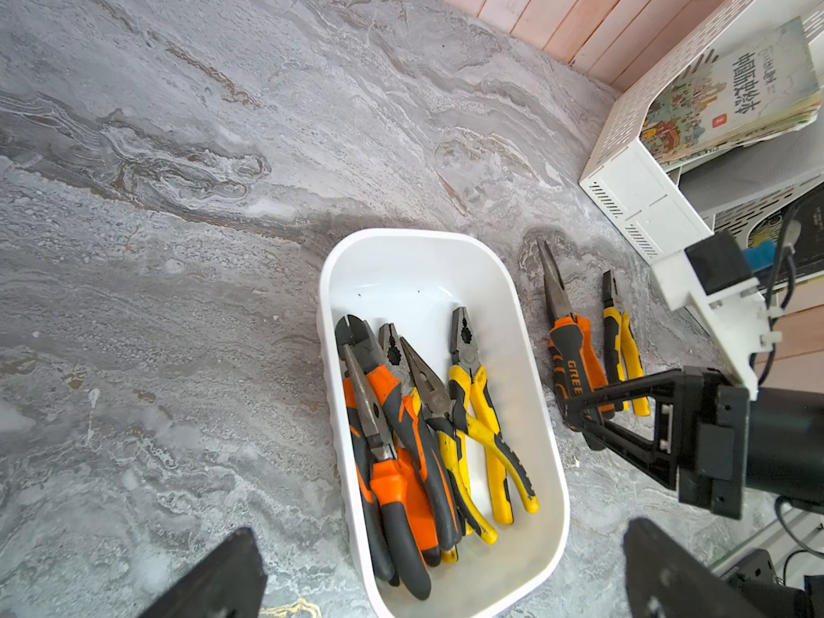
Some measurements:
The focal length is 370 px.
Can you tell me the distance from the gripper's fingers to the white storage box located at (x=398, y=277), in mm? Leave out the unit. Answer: 245
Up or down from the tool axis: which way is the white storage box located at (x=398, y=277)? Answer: down
